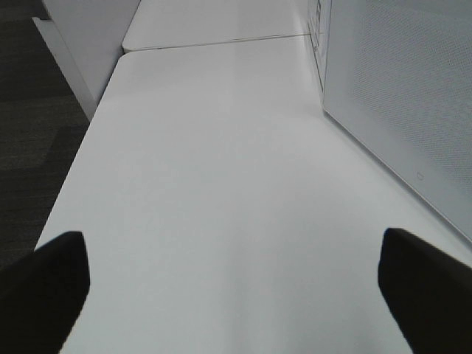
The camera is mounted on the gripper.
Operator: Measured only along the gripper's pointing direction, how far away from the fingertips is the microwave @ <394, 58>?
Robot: Projected onto the approach axis, the distance from the fingertips to the microwave @ <394, 58> comes to 27.0 centimeters.
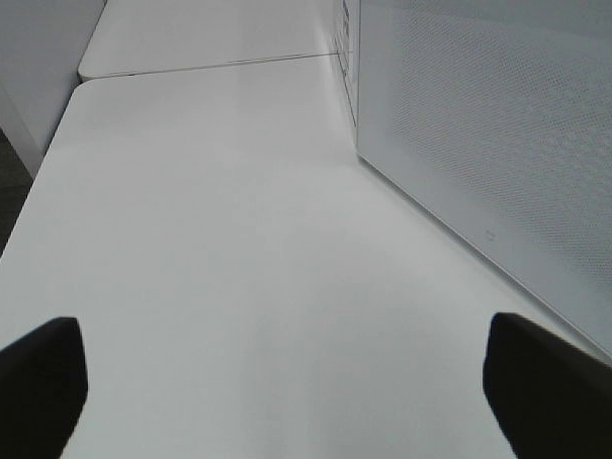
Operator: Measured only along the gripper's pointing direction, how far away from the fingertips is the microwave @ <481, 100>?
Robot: Projected onto the approach axis, the distance from the fingertips to the microwave @ <481, 100> comes to 25.6 centimeters.
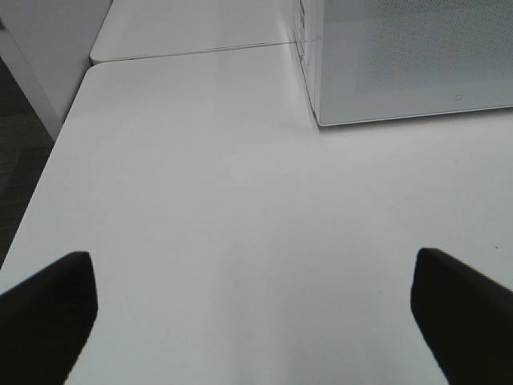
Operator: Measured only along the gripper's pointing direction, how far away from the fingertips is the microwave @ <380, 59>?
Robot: Projected onto the approach axis, the distance from the fingertips to the microwave @ <380, 59> comes to 37.2 centimeters.
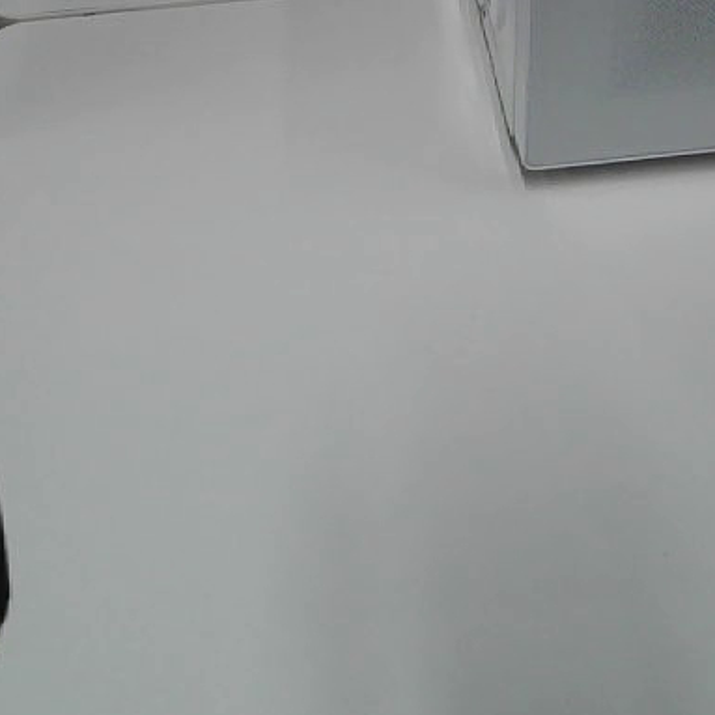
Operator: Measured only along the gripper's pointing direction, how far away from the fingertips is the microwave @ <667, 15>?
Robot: Projected onto the approach axis, the distance from the fingertips to the microwave @ <667, 15> comes to 37.2 centimeters.
